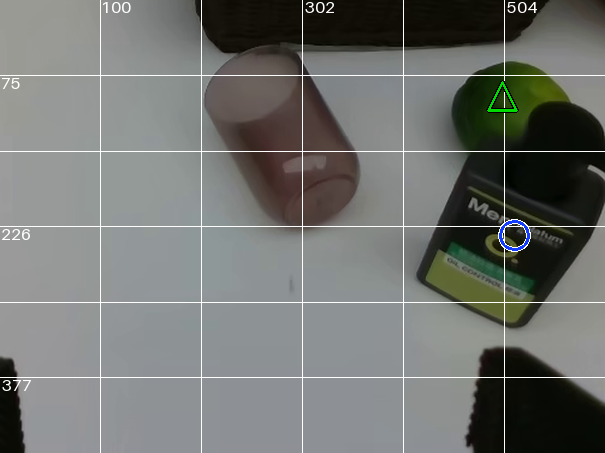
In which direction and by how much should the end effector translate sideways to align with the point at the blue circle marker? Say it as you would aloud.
thirteen centimetres to the right
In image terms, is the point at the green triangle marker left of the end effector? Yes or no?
no
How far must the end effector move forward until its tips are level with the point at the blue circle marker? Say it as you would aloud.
twenty-one centimetres
